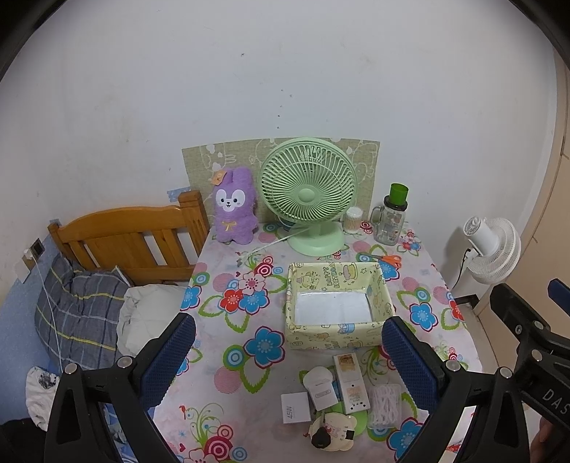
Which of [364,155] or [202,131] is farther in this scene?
[364,155]

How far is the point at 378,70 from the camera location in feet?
1.537

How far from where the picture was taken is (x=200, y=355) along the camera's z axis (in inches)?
15.34

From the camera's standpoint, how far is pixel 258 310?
483 mm

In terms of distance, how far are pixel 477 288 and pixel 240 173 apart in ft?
5.372

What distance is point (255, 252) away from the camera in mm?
645

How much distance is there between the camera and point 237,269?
0.595 m

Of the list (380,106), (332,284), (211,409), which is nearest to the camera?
(211,409)

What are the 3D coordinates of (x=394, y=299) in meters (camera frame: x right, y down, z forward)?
(0.268, 0.161, 0.483)

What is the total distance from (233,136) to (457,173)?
79.1cm

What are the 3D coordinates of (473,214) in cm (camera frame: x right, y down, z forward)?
(83.8, -9.7, 73.8)

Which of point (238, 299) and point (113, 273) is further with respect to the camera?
point (113, 273)

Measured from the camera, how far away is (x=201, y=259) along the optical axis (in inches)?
24.88

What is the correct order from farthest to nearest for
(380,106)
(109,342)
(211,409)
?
(109,342) > (380,106) > (211,409)

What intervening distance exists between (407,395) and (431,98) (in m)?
0.790

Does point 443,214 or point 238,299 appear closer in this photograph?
point 238,299

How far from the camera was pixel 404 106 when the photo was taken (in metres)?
0.526

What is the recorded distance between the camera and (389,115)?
549 mm

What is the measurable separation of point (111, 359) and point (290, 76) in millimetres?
1114

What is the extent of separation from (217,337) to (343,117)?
0.648 meters

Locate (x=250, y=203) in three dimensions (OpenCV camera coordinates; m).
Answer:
(-0.100, -0.081, 0.641)

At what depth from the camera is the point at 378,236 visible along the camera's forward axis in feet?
2.108

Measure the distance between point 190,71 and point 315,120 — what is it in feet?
1.264
